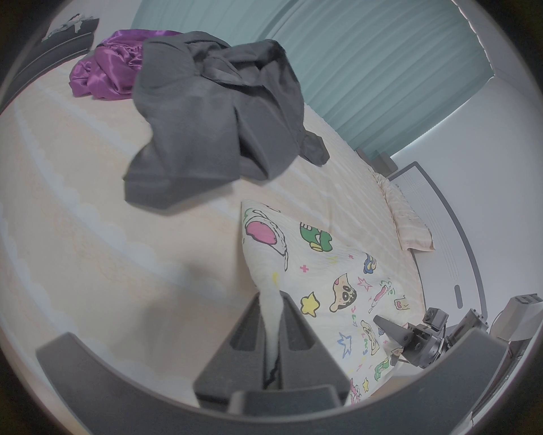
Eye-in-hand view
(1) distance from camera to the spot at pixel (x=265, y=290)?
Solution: About 8.2 cm from the camera.
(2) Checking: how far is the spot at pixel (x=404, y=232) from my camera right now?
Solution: About 68.1 cm.
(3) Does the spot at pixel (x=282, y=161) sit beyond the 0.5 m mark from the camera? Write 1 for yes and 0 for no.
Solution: 0
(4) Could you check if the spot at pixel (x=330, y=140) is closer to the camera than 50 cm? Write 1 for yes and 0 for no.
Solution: 0
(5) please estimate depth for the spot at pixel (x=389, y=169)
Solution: It's about 126.8 cm away.
